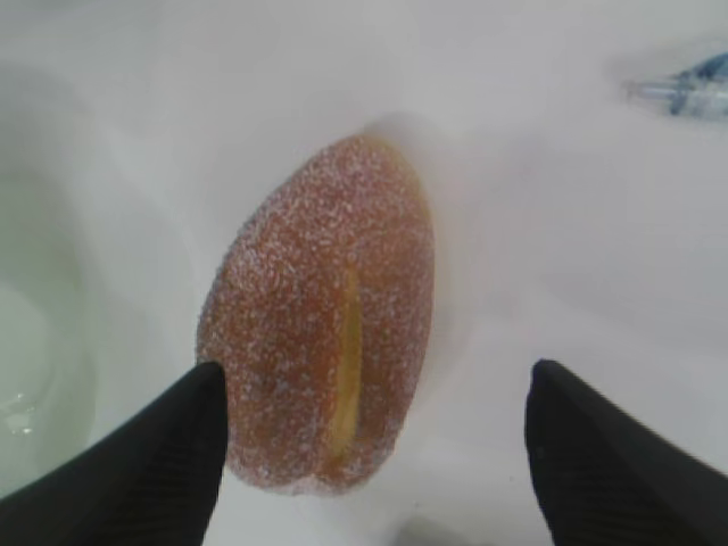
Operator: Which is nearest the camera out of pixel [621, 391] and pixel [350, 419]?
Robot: pixel [350, 419]
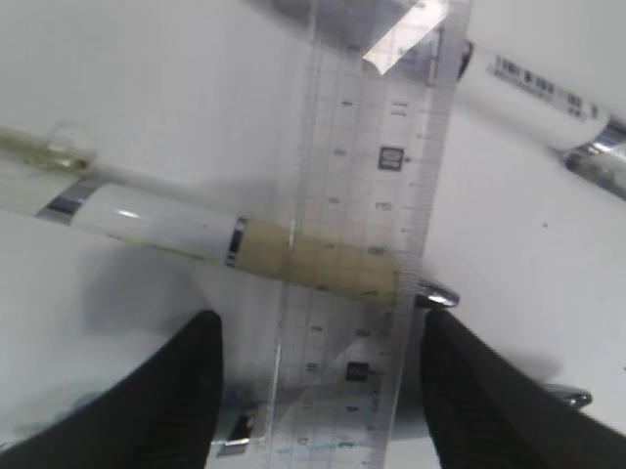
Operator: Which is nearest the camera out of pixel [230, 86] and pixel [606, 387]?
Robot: pixel [230, 86]
